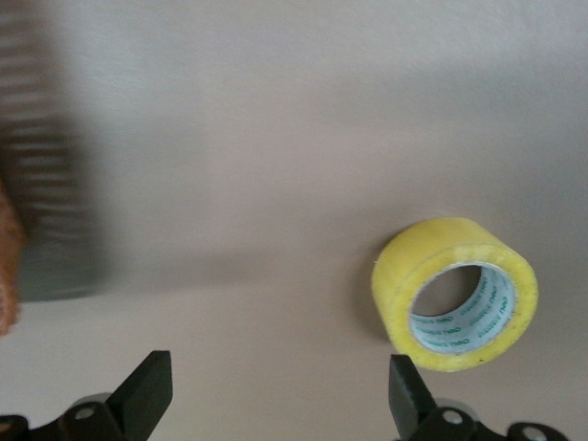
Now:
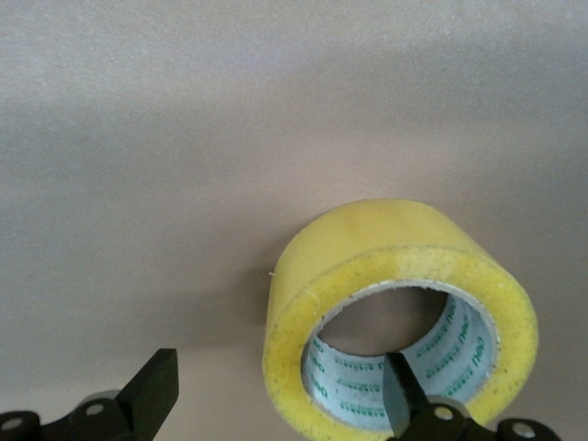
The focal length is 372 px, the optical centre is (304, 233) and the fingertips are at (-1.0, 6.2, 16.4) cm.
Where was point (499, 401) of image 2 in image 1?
[516, 333]
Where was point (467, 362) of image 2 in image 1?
[496, 312]
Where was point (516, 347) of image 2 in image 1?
[526, 300]
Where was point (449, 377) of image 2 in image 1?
[485, 323]
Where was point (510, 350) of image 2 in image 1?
[522, 302]
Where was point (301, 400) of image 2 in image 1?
[411, 343]
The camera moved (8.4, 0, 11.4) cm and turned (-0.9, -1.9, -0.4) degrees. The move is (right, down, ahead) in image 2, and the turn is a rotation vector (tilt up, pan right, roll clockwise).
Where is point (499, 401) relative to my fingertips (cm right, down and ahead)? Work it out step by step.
In image 1: (516, 333)
Lens distortion: small
Corrected for the turn = (516, 333) rotated by (0.9, 1.9, 0.4) degrees = (531, 330)
Shift in y = 330 - 401 = -71 px
Pixels from centre = 330 - 233 = 97 px
Depth = (focal length * move down - pixels from centre * move ahead) / shift = (372 * 0 - 97 * 11.4) / (-71) = (0 - 1105.8) / (-71) = -1105.8 / (-71) = 15.6 cm
Right of the camera = (x - centre x) * depth / focal length = (499 - 304) * 15.6 / 372 = 8.2 cm
Down from the camera = (y - centre y) * depth / focal length = (401 - 233) * 15.6 / 372 = 7.0 cm
Offset = (right, down, depth) - fingertips = (8.2, 7.0, 15.6) - (-1.0, 6.2, 16.4) = (9.2, 0.8, -0.8) cm
Would closing now pinch that exact spot? no
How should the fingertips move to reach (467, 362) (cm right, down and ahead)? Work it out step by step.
In image 1: (496, 312)
Lens distortion: small
Corrected for the turn = (496, 312) rotated by (0.9, 1.9, 0.4) degrees = (511, 309)
Shift in y = 309 - 362 = -53 px
Pixels from centre = 309 - 233 = 76 px
Depth = (focal length * move down - pixels from centre * move ahead) / shift = (372 * 0 - 76 * 11.4) / (-53) = (0 - 866.4) / (-53) = -866.4 / (-53) = 16.3 cm
Right of the camera = (x - centre x) * depth / focal length = (467 - 304) * 16.3 / 372 = 7.1 cm
Down from the camera = (y - centre y) * depth / focal length = (362 - 233) * 16.3 / 372 = 5.7 cm
Offset = (right, down, depth) - fingertips = (7.1, 5.7, 16.3) - (-1.0, 6.2, 16.4) = (8.1, -0.5, -0.1) cm
Would closing now pinch that exact spot? no
